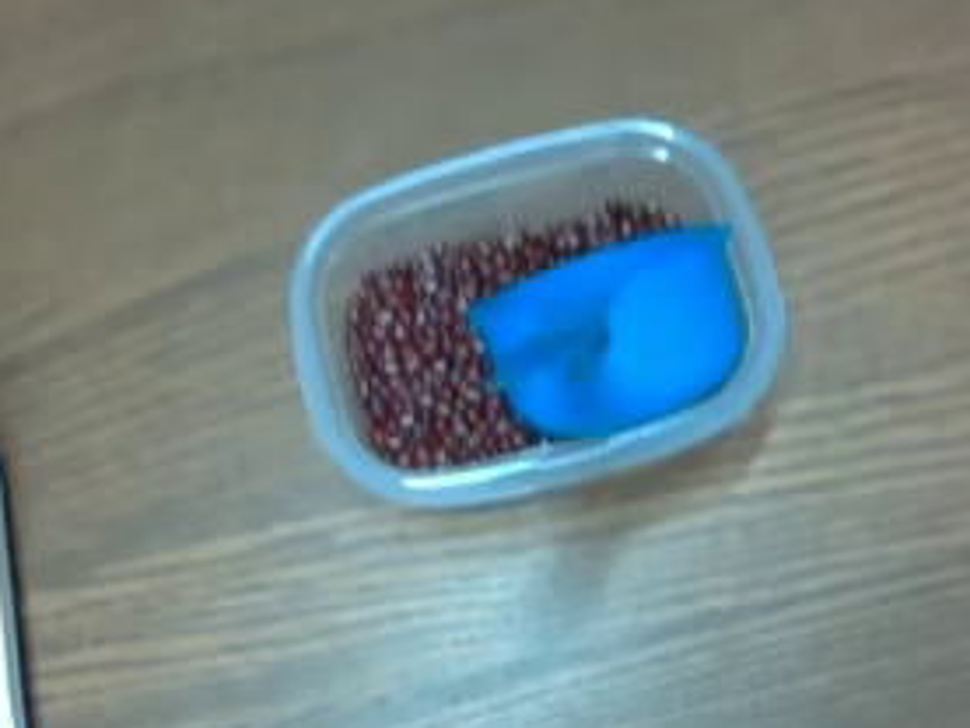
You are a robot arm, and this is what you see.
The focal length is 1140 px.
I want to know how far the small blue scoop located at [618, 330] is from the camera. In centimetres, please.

around 34.3 cm

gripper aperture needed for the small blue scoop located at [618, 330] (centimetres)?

around 5.5 cm

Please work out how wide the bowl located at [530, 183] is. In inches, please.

around 6.3 in

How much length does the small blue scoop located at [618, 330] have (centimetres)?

around 8.0 cm

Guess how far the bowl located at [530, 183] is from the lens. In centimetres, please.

around 40.6 cm

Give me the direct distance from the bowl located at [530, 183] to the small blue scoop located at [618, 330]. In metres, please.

around 0.089 m

